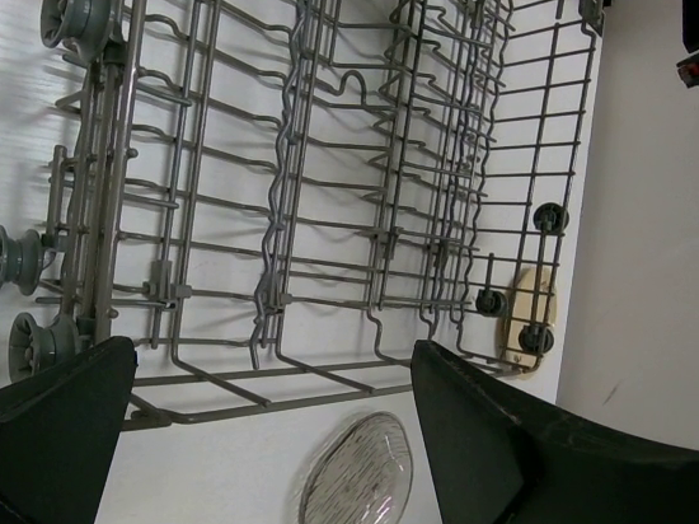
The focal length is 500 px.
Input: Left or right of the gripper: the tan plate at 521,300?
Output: Right.
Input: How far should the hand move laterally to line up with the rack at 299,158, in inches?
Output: Right 0.5 in.
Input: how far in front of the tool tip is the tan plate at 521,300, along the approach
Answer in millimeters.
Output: About 238 mm.
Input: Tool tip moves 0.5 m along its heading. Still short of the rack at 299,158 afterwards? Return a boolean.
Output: False
